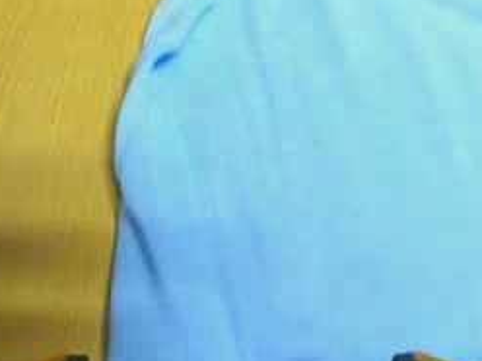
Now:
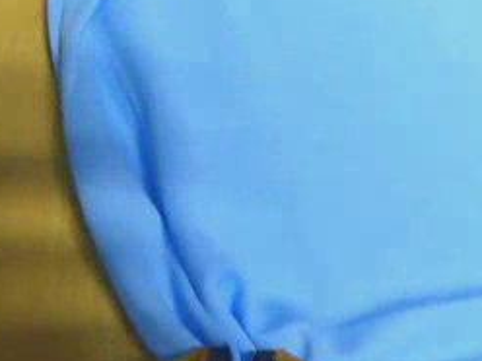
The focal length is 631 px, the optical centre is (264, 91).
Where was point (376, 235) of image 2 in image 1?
[462, 312]
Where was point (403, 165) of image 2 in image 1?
out of view
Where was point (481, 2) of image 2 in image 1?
out of view
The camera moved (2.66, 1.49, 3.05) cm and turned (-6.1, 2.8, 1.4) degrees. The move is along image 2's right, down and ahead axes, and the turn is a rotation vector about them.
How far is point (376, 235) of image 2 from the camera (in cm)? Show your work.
Same point in image 1: (462, 312)
Lens distortion: too large to triangulate
Estimated depth ≈ 17.0 cm
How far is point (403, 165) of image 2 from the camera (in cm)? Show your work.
Same point in image 1: out of view, so can't triangulate
Estimated depth ≈ 18.7 cm
